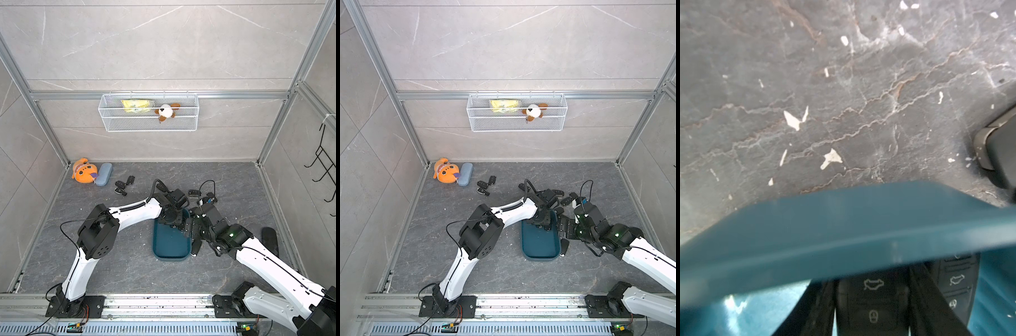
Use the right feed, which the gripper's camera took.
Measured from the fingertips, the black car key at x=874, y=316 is 2.4 cm away.
